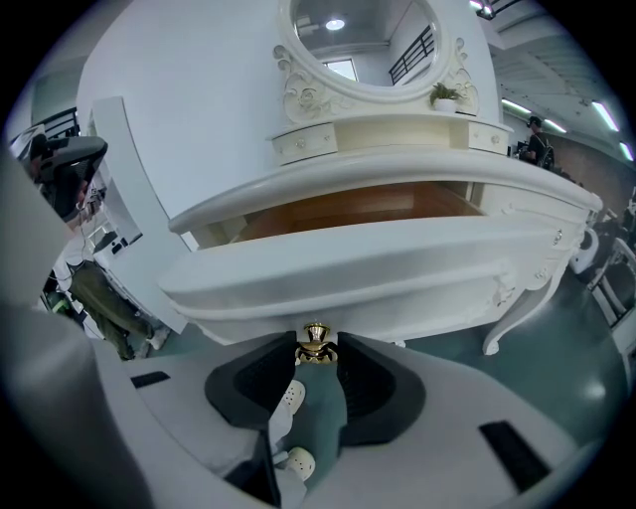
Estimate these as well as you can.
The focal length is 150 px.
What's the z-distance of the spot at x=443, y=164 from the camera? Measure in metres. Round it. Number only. 0.11
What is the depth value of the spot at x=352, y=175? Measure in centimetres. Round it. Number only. 12
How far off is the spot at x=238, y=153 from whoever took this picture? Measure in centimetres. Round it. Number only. 52
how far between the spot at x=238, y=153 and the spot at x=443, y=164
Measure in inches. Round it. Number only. 28
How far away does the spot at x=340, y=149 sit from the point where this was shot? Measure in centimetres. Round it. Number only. 36
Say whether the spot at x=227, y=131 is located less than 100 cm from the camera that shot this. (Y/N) Y
